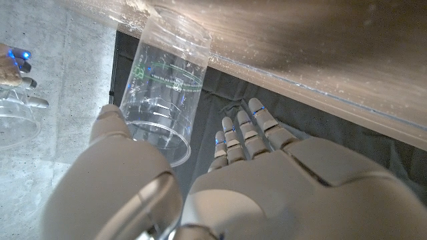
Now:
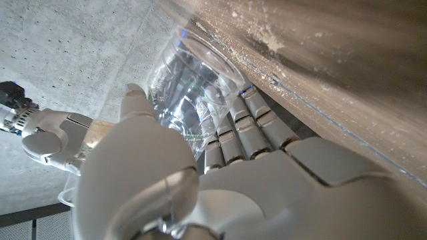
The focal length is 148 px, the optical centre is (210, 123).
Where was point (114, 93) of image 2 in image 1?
[64, 122]
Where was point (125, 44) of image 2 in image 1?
[55, 65]
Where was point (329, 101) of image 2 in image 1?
[221, 46]
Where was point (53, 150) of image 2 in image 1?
out of view
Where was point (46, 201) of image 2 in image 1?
out of view
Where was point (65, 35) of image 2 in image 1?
out of view
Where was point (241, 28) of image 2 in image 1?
[124, 3]
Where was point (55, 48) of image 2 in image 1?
out of view
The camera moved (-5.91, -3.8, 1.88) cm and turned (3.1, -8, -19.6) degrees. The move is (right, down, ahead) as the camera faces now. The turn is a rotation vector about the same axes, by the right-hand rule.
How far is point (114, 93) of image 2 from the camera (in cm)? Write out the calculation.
Same point in image 1: (64, 122)
Lens distortion: small
With the camera's turn undone = (64, 122) rotated by (-3.1, 8, 19.6) degrees = (107, 90)
Disparity in x = 107 - 114 = -7 px, too small to triangulate
Depth ≈ 93.5 cm
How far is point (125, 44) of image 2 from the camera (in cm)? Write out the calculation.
Same point in image 1: (55, 65)
Lens distortion: small, but non-square pixels can throw off triangulation
Depth ≈ 81.2 cm
